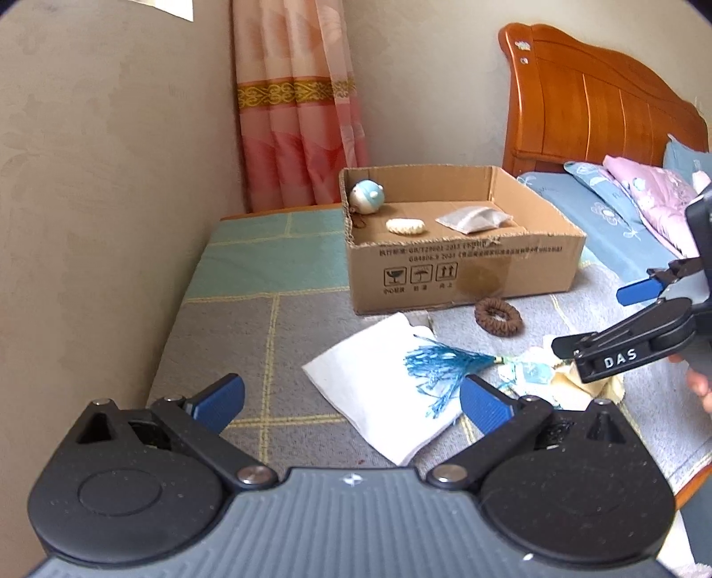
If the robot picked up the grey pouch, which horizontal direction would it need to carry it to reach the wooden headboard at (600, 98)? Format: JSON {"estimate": "right"}
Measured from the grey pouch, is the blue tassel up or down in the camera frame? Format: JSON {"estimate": "down"}
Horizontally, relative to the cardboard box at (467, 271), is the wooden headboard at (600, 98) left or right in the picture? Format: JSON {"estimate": "right"}
